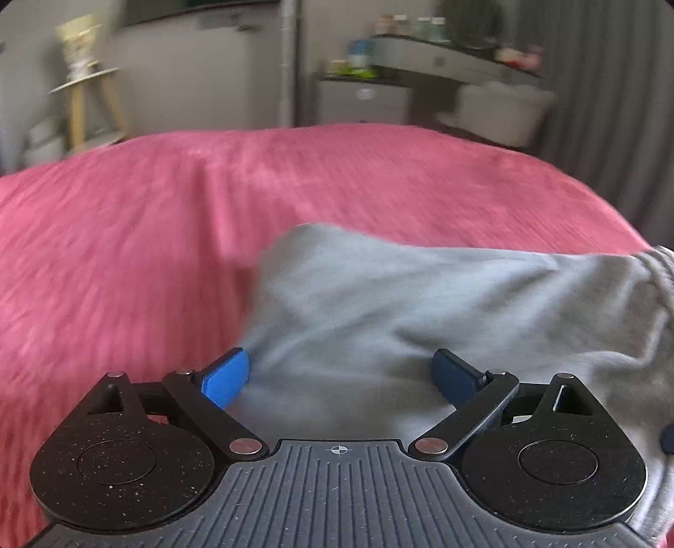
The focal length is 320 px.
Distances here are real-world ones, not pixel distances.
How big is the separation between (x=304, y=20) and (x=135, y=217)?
4.662 feet

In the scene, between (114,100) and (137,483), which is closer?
(137,483)

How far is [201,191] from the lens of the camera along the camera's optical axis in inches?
12.51

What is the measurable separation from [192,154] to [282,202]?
20.0 centimetres

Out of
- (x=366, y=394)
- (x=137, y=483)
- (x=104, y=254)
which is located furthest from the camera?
(x=104, y=254)

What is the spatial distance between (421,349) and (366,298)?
3.6cm

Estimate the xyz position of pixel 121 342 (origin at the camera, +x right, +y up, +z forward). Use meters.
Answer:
(-0.140, -0.039, 0.168)

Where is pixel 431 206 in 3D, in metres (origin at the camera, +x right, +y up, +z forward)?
(0.106, 0.085, 0.344)

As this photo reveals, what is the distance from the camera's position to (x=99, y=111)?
4.339 ft

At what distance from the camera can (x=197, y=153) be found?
0.40 meters

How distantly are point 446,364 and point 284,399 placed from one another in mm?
70

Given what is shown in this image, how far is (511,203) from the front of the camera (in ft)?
1.25

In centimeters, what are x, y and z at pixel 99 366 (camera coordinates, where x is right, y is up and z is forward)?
(-15.0, -5.3, 15.1)

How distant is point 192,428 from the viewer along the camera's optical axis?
7.0 centimetres

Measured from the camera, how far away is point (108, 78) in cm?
120.6

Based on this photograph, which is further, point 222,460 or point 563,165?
point 563,165

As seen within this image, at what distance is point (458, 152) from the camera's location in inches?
20.04

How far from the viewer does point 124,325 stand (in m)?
0.18

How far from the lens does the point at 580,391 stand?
7.3cm

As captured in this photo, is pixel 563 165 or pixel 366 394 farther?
pixel 563 165

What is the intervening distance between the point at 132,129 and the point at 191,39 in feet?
2.15

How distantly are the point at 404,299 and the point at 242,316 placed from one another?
104mm

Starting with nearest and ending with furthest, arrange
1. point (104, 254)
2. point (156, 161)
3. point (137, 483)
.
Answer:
point (137, 483) < point (104, 254) < point (156, 161)
